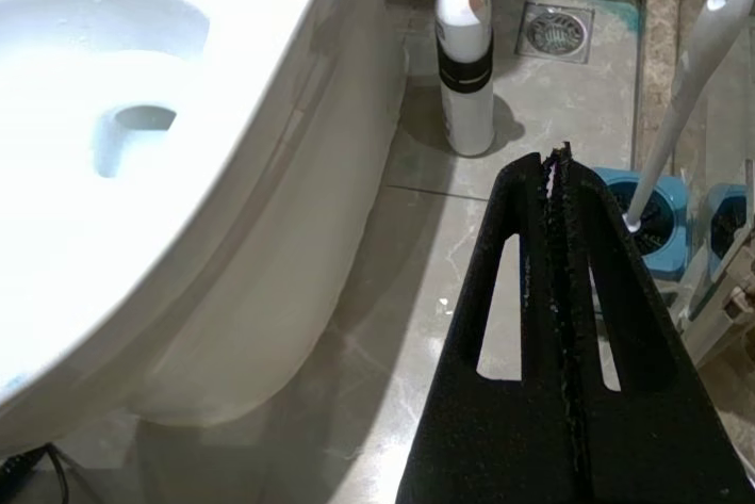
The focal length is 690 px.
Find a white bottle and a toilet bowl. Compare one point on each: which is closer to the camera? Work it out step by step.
White bottle: pixel (463, 33), depth ≈ 69.2 cm
Toilet bowl: pixel (99, 65), depth ≈ 60.4 cm
Depths: 60.4 < 69.2
Closer to the camera: toilet bowl
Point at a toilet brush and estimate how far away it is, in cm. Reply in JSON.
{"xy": [643, 196], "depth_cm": 58.7}
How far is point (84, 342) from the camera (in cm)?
34.5
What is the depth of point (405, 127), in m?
0.917
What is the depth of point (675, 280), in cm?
61.4
